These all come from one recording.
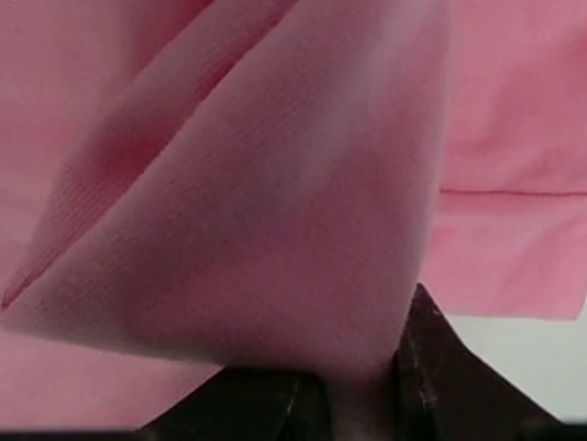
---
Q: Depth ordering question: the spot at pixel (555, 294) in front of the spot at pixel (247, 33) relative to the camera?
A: no
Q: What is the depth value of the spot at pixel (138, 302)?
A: roughly 96 mm
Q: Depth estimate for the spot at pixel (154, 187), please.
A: roughly 94 mm
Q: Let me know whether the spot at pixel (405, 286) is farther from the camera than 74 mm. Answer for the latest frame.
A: yes
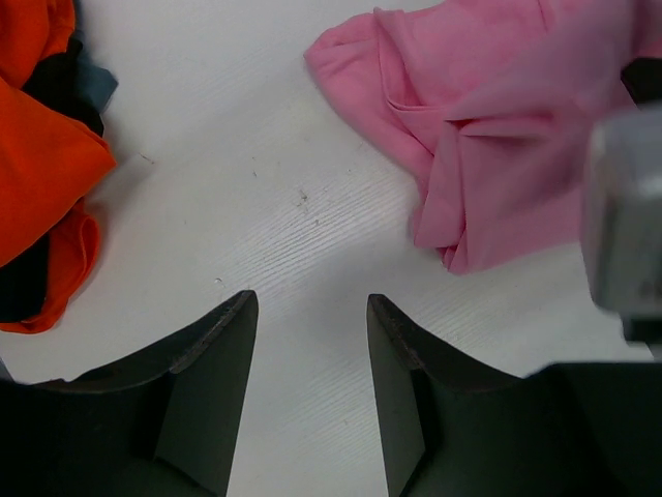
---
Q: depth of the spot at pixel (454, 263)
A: roughly 306 mm
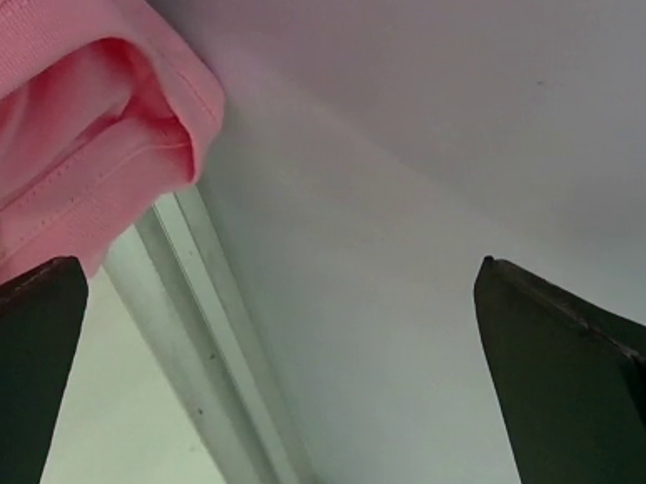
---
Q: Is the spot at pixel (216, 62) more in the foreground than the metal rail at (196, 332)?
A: yes
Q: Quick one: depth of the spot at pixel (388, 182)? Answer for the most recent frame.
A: roughly 183 mm
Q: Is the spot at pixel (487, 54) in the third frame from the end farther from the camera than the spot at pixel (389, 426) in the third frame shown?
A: no
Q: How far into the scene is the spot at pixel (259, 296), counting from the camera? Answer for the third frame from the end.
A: roughly 99 mm
